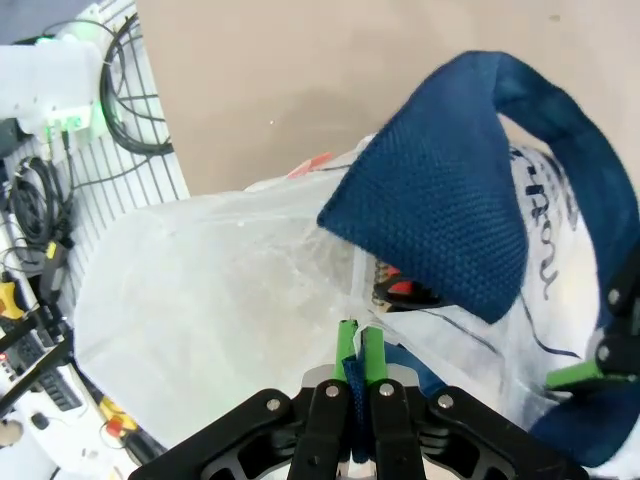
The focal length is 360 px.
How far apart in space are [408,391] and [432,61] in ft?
1.005

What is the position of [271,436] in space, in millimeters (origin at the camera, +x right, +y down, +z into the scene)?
(-13, 50, 86)

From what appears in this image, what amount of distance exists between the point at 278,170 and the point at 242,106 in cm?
7.4

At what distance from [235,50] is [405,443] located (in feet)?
1.158

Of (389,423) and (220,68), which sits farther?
(220,68)

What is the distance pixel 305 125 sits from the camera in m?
0.329

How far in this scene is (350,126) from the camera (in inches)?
12.79

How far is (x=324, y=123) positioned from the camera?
326 mm

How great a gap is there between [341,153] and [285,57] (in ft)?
0.358

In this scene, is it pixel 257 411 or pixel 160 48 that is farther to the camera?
pixel 160 48

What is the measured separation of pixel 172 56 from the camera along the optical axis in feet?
1.040

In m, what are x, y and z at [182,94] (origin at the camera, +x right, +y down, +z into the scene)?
(-0.142, -0.157, 0.329)

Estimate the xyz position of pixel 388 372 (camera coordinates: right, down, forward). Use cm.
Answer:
(2.2, 4.0, 10.9)

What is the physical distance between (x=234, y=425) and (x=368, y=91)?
1.007ft

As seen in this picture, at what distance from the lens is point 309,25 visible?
29.9 centimetres

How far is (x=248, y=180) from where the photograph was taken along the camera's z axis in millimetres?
350

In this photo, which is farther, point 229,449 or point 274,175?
point 274,175

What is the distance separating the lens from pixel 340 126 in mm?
326

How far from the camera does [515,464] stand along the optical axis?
63 millimetres

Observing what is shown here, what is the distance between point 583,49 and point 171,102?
0.448 m

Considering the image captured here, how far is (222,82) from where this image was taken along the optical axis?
32.3cm
